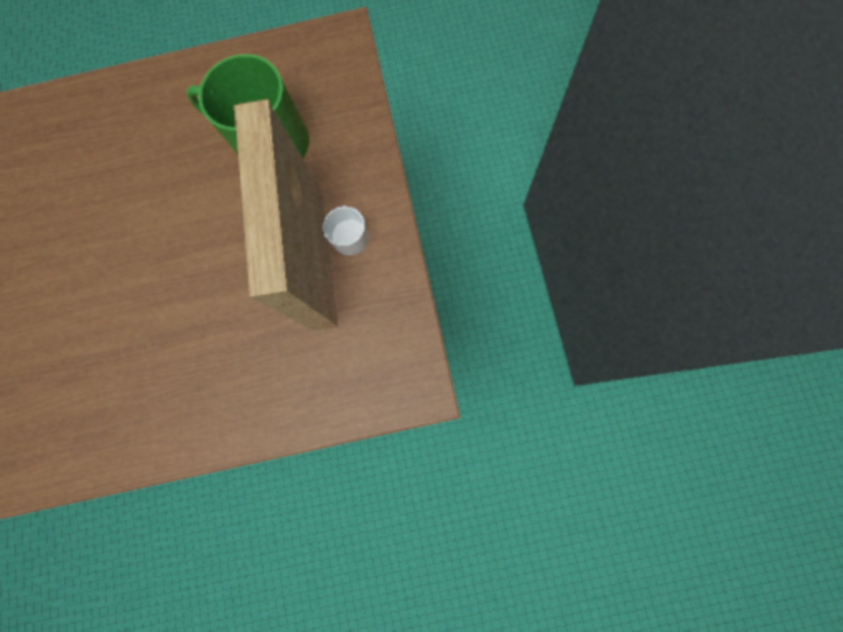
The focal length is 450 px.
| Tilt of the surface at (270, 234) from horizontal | 1° |
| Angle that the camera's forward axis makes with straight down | 11° |
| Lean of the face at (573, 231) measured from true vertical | 0° |
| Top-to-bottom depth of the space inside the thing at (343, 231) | 31 millimeters |
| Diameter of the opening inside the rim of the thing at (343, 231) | 43 millimeters |
